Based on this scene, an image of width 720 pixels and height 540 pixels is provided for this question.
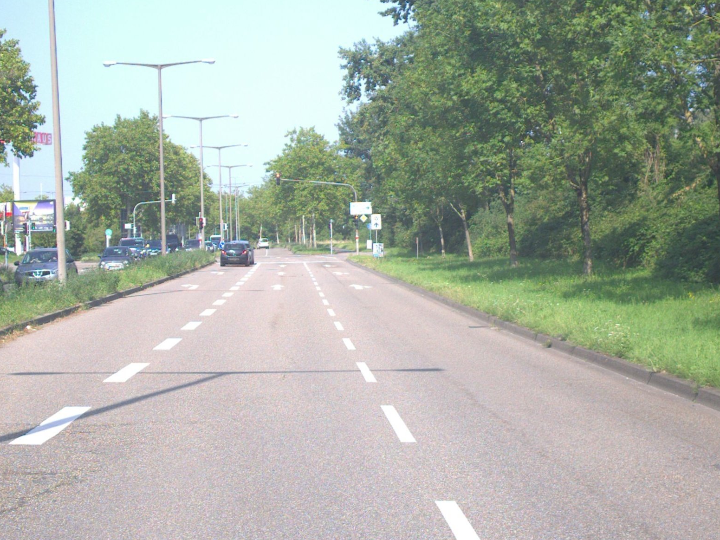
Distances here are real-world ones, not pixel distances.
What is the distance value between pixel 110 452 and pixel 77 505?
8.28ft

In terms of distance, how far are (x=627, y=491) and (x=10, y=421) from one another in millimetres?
6163

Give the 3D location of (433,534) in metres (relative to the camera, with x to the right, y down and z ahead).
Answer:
(0.39, 1.40, 8.48)

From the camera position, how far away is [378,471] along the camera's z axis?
11.0 m

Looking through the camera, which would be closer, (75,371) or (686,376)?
(686,376)

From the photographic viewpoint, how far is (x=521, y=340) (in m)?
27.0

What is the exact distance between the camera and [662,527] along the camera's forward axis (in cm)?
880

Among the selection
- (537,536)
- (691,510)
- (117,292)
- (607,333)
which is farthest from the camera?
(117,292)

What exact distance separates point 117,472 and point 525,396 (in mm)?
6648

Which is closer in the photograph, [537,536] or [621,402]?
[537,536]

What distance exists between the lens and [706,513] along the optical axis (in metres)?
9.12

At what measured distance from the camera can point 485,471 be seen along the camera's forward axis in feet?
36.3

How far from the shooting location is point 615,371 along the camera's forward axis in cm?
2016

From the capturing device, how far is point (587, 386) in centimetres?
1801

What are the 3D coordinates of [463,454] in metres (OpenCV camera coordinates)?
(0.77, 1.36, 11.84)

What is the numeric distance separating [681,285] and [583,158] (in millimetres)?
7883

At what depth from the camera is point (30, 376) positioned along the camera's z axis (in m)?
19.0

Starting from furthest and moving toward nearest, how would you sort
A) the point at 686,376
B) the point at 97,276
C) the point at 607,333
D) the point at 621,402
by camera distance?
the point at 97,276
the point at 607,333
the point at 686,376
the point at 621,402

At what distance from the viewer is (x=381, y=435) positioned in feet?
42.3

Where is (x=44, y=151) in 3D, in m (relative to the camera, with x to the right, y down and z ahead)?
(-13.72, -5.12, 69.04)

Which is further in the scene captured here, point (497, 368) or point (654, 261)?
point (654, 261)

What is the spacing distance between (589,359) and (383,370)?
3.42 metres

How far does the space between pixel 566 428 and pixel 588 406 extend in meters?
1.85
